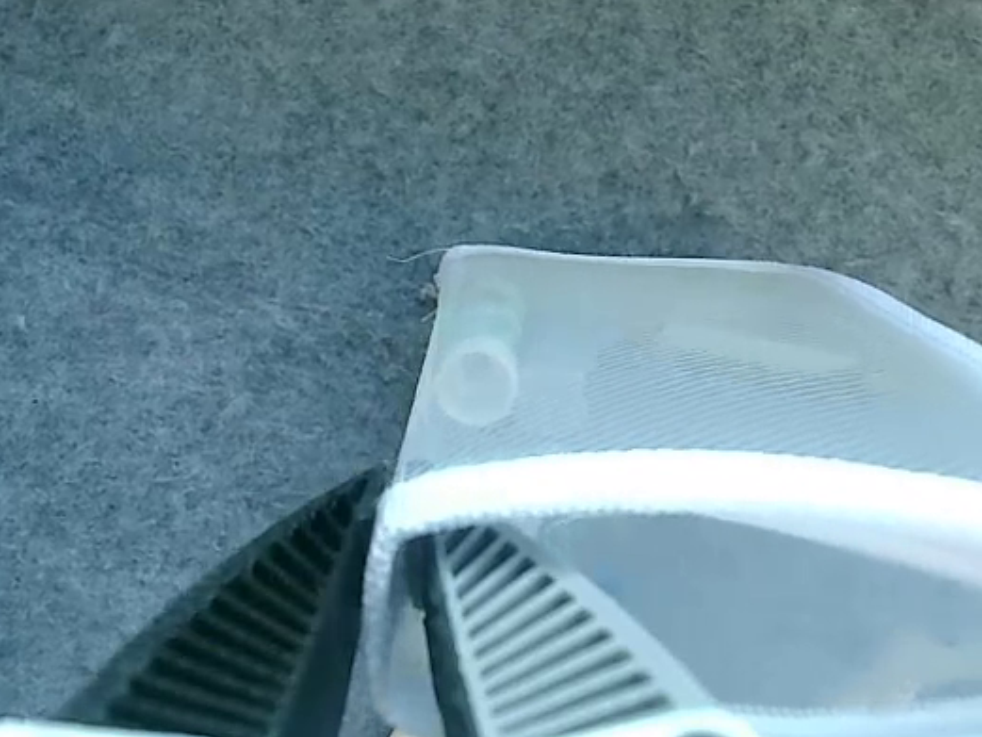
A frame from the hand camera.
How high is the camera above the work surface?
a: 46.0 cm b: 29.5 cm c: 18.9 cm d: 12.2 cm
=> b
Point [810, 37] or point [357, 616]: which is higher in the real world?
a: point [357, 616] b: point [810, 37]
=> a
